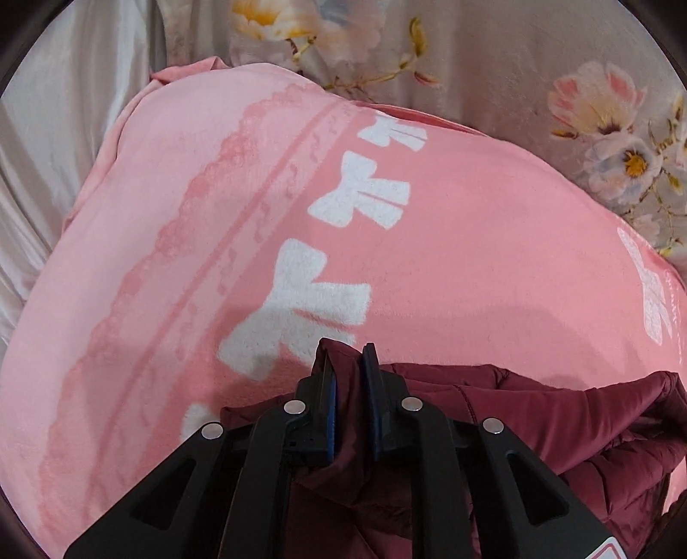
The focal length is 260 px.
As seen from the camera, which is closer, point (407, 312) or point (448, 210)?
point (407, 312)

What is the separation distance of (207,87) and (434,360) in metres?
0.440

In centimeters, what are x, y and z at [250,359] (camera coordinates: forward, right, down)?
(17.4, -6.6, 5.0)

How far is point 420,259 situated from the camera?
0.244 metres

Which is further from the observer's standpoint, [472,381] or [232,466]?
[472,381]

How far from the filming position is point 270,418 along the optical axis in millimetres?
71

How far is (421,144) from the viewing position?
0.328 metres

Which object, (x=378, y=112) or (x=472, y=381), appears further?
(x=378, y=112)

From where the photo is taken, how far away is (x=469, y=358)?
0.637 ft

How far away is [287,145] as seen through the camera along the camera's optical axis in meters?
0.272

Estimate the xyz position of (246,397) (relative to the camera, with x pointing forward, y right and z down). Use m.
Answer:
(0.159, -0.066, 0.073)

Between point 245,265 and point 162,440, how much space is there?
157 mm

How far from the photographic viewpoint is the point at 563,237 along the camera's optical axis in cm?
27.8

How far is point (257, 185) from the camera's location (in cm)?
25.2

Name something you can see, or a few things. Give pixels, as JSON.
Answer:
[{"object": "dark maroon quilted puffer jacket", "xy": [537, 422]}]

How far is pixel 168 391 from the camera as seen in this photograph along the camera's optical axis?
151 millimetres

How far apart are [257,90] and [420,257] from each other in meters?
0.312

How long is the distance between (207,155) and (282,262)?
0.165 metres
